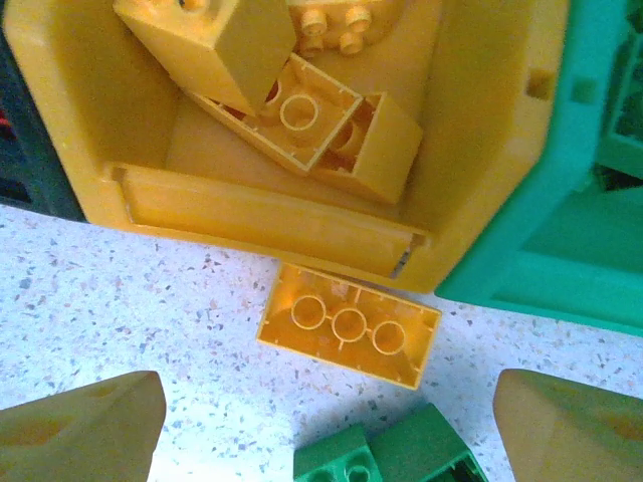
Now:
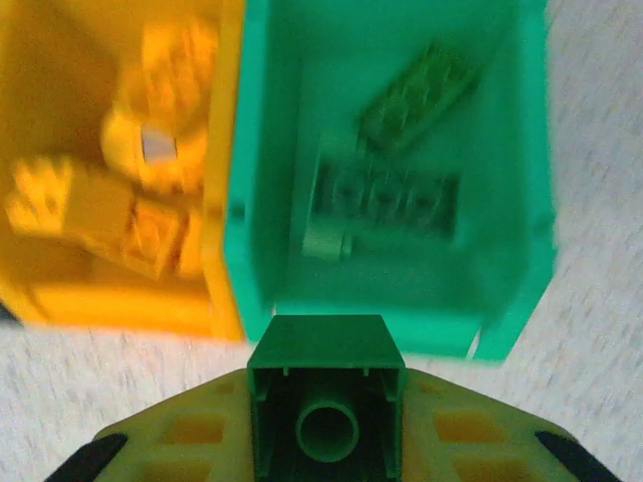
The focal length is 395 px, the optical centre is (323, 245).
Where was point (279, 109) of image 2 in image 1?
out of view
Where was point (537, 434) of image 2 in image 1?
on the gripper
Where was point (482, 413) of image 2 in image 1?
on the gripper
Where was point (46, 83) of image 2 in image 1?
out of view
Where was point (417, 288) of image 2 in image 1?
[609, 250]
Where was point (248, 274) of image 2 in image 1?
[563, 198]
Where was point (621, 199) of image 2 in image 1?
out of view
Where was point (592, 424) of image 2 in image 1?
out of view
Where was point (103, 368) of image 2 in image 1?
[175, 296]
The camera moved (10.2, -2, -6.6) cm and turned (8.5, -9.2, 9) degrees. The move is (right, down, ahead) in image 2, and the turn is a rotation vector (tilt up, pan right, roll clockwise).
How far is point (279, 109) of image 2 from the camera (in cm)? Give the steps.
In image 1: out of view, so can't triangulate
Depth by eye: about 18.3 cm
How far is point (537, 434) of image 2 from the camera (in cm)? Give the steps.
In image 1: it moves with the camera, so can't triangulate
Depth by eye: about 6.1 cm
